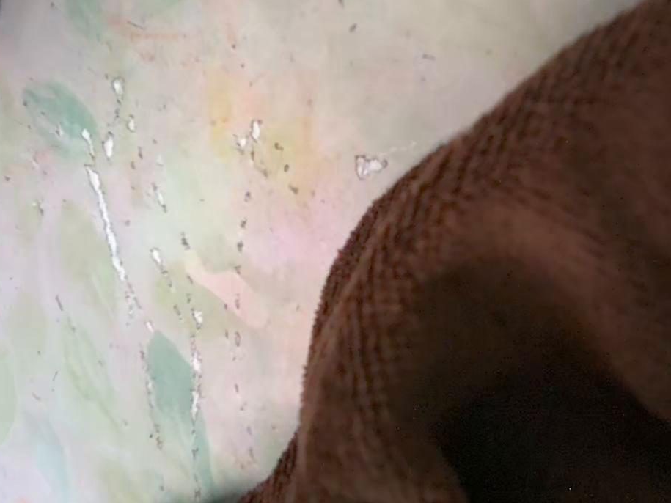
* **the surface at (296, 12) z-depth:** 103 mm
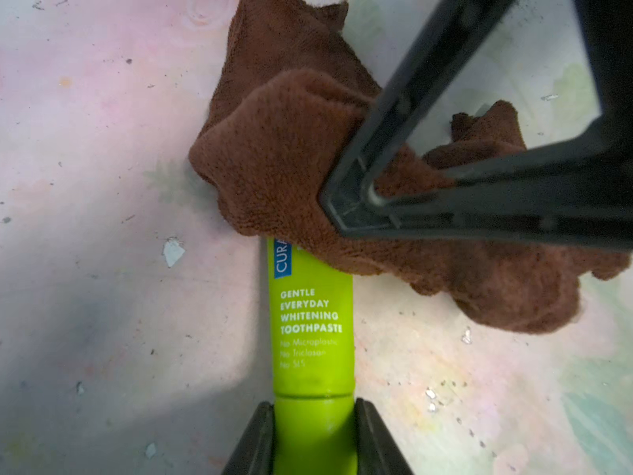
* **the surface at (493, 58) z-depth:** 166 mm
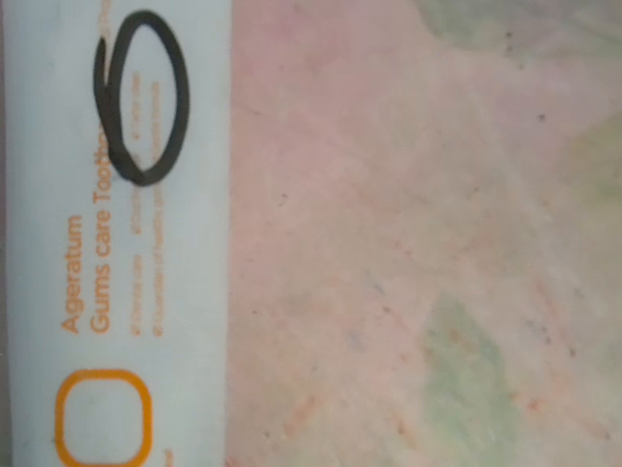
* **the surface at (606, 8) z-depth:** 144 mm
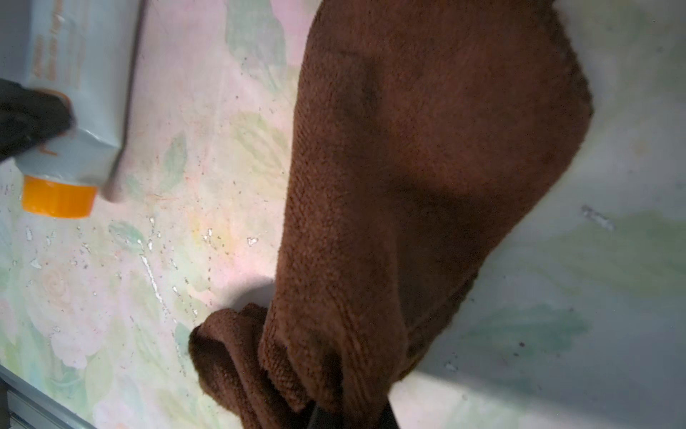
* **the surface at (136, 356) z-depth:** 178 mm
